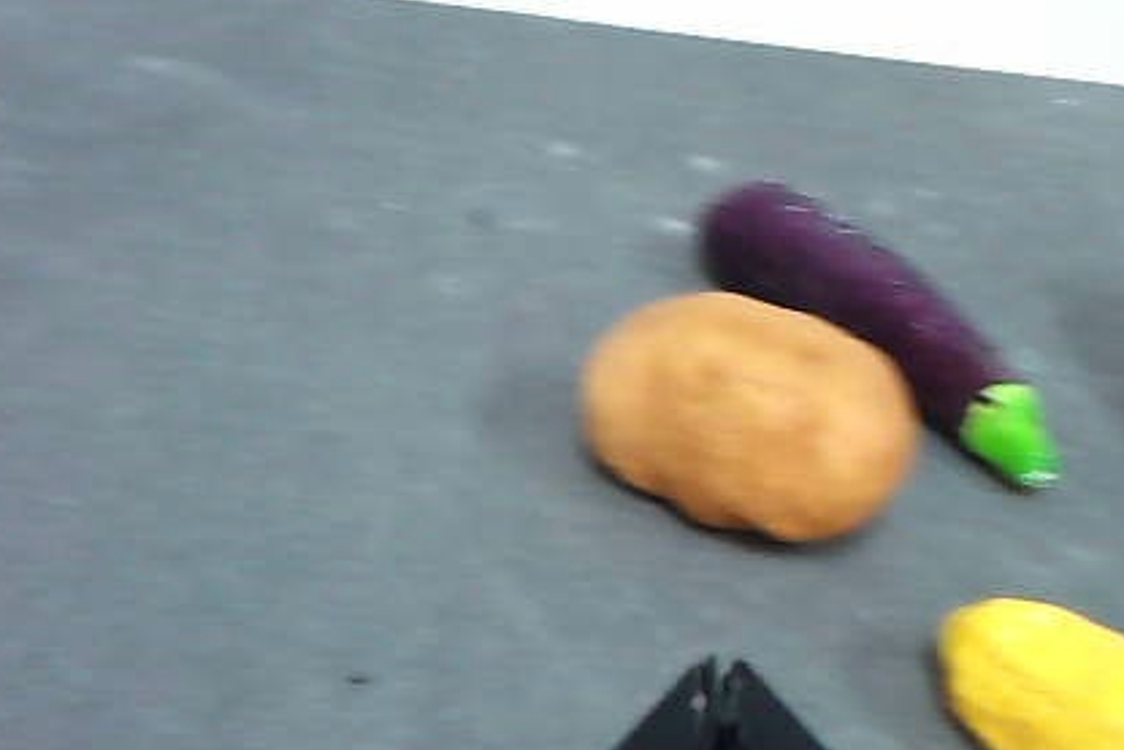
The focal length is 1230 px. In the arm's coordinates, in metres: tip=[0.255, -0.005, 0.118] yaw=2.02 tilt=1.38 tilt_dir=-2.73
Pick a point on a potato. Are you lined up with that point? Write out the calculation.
Potato: at (751, 415)
Spot straight below the gripper: below the picture
Offset right in the picture ~ 0.017 m
Offset up in the picture ~ 0.165 m
Picture right, in the arm's axes = (cos(yaw), sin(yaw)) = (cos(2.02), sin(2.02)) = (-0.434, 0.901)
Picture up, in the arm's axes = (-sin(yaw), cos(yaw)) = (-0.901, -0.434)
Move = offset right * picture right + offset up * picture up = 0.017 * (-0.434, 0.901) + 0.165 * (-0.901, -0.434) = (-0.156, -0.056) m
Goal = tip + move = (0.255, -0.005) + (-0.156, -0.056) = (0.099, -0.061) m
Distance to move = sqrt((-0.156)**2 + (-0.056)**2) = 0.166 m
Lined up (within 0.02 m)? 0.166 >= 0.02, so no
